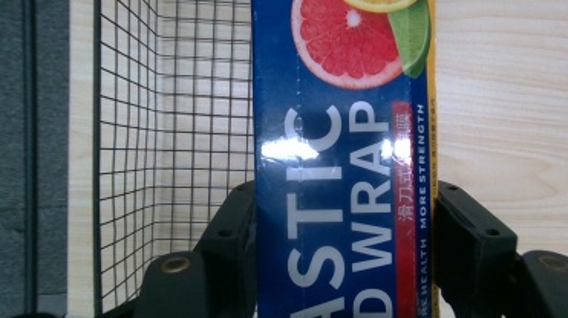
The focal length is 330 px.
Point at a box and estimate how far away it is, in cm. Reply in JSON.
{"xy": [345, 101], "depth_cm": 7.2}
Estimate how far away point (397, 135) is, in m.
0.073
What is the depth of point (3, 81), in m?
0.796
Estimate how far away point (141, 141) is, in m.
0.233
